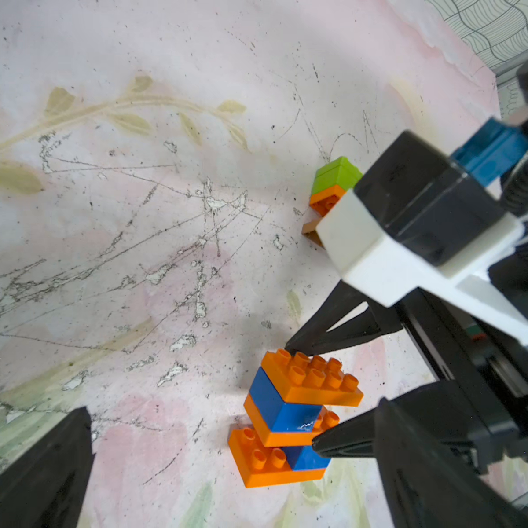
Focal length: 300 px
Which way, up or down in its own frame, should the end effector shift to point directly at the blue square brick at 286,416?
down
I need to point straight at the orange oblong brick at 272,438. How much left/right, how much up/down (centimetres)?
2.1 to the right / 7.7 down
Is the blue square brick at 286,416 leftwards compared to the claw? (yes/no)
no
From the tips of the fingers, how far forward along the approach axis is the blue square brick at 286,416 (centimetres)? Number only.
5.1
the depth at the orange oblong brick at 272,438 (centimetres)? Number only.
17.1
